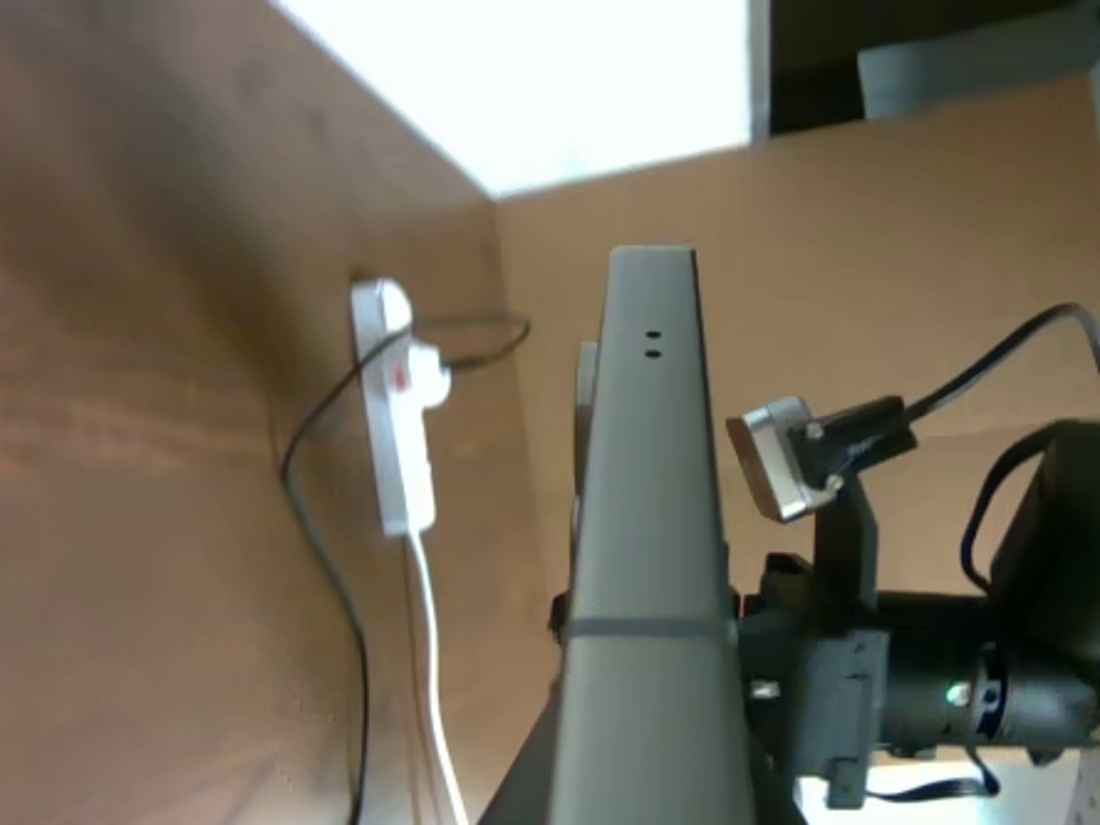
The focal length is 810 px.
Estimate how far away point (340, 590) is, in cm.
59.4
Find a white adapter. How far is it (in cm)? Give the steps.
Position in the image: (402, 375)
Edge pixels: (390, 280), (426, 527)
Size in pixels = sqrt((426 - 390)^2 + (527 - 280)^2) = 250 px
Actual size: about 21.7 cm
Depth = focal length * actual size / size in pixels = 810 * 21.7 / 250 = 70.3 cm
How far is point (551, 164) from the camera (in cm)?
104.3
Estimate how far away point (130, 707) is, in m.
0.388
